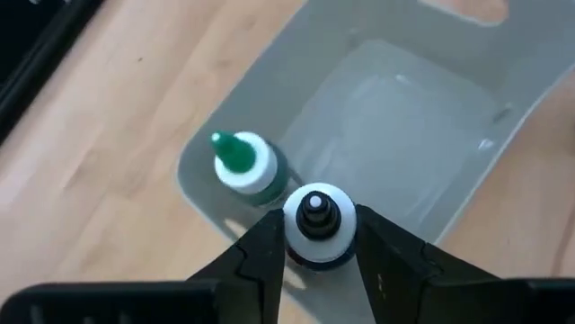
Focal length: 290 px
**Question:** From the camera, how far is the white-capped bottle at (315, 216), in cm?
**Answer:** 9.2 cm

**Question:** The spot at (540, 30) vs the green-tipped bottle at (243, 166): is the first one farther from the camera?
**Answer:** Yes

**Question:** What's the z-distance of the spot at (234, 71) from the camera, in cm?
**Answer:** 27.0 cm

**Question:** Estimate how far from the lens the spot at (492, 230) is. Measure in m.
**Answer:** 0.186 m

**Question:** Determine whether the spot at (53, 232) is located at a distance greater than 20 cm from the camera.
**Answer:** Yes

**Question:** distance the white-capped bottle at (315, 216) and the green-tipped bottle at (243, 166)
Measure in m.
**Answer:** 0.045 m

